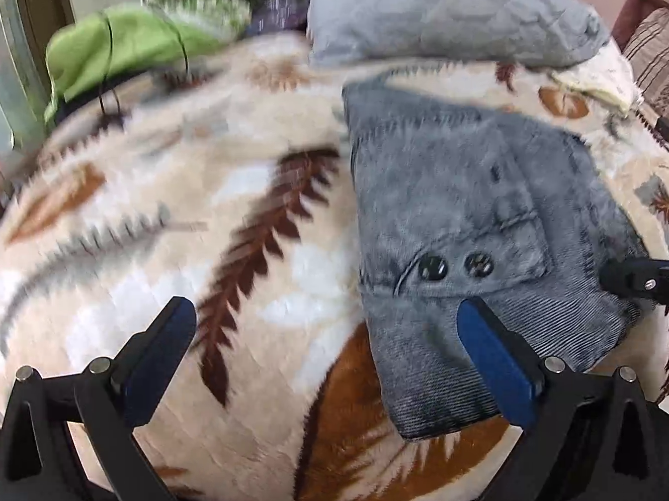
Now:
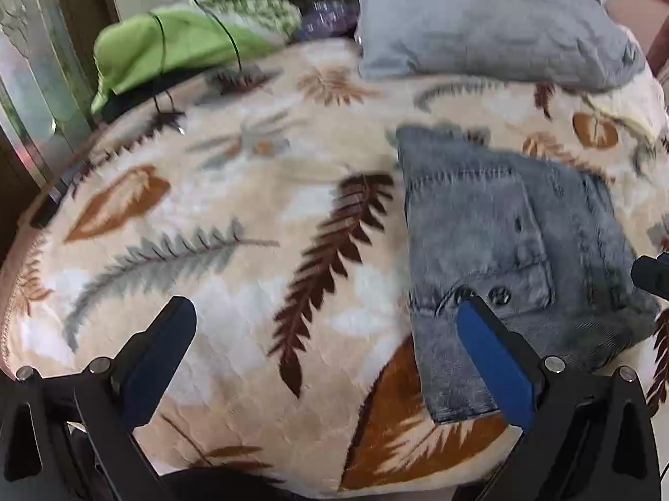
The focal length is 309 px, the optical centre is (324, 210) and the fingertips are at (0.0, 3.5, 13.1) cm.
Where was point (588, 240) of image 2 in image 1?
[579, 201]
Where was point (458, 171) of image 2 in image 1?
[414, 119]
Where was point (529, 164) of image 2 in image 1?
[501, 115]
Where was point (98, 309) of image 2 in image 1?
[26, 310]
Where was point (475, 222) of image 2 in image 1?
[440, 175]
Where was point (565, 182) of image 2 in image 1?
[545, 134]
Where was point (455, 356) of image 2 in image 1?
[427, 346]
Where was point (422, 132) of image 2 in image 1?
[372, 86]
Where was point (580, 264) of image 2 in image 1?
[575, 226]
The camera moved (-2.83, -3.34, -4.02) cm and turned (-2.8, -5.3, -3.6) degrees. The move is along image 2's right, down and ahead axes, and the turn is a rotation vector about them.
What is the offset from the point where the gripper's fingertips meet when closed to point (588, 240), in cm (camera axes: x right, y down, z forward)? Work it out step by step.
Same point in image 1: (579, 201)
Lens distortion: too large to triangulate
Depth by eye ≈ 17.4 cm
Right of the camera ≈ 20.5 cm
Down from the camera ≈ 2.4 cm
From the fingertips = (right, down, depth) - fingertips = (20.5, 2.4, 17.4) - (0.0, 3.5, 13.1) = (20.5, -1.1, 4.3) cm
Is that point where the fingertips would close? no
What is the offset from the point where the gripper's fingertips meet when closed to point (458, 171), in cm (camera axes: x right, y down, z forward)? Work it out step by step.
Same point in image 1: (414, 119)
Lens distortion: small
With the camera's turn undone = (414, 119) rotated by (2.8, 5.3, 3.6) degrees = (454, 106)
Parallax in y = 106 - 171 = -65 px
Pixels from centre = 106 - 210 = -104 px
Depth = (focal length · move down - pixels from centre · move ahead) / parallax = (309 · (-3.34) - (-104) · (-4.02)) / (-65) = (-1032.06 - 418.08) / (-65) = -1450.14 / (-65) = 22.3 cm
Right of the camera ≈ 10.4 cm
Down from the camera ≈ -3.0 cm
From the fingertips = (right, down, depth) - fingertips = (10.4, -3.0, 22.3) - (0.0, 3.5, 13.1) = (10.4, -6.5, 9.2) cm
Is that point where the fingertips would close? no
